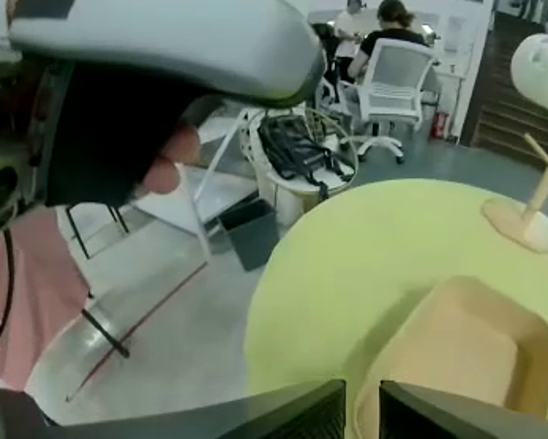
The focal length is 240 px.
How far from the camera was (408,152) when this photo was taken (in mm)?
1884

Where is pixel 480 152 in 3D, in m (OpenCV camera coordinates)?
(2.079, -0.838, 1.890)

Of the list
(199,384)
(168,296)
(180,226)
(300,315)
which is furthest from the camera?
(180,226)

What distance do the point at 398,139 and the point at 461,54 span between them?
4.295 ft

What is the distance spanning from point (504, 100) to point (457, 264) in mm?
3383

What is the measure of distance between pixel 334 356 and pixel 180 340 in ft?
3.580

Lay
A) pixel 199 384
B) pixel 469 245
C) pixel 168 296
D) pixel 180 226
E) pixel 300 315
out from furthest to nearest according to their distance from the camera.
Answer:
pixel 180 226 → pixel 168 296 → pixel 199 384 → pixel 469 245 → pixel 300 315

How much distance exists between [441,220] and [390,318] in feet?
0.688

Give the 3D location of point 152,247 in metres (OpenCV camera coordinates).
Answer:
(-0.815, 0.158, 1.623)

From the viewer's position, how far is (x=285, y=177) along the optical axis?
42.26 inches

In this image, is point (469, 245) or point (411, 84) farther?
point (411, 84)

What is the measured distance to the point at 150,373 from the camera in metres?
0.945

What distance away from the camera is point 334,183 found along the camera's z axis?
40.42 inches

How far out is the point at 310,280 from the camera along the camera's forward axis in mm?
243

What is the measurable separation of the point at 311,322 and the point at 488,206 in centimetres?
38.0

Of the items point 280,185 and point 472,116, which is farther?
point 472,116

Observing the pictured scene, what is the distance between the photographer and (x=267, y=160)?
3.733 feet

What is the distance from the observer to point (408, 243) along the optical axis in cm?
26.9

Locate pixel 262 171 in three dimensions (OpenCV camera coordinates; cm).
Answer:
(-5.2, -21.5, 111.6)

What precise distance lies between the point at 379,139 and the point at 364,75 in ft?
1.705

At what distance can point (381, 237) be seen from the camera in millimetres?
285

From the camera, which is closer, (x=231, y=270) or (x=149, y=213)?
(x=231, y=270)

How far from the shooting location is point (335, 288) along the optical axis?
0.753ft
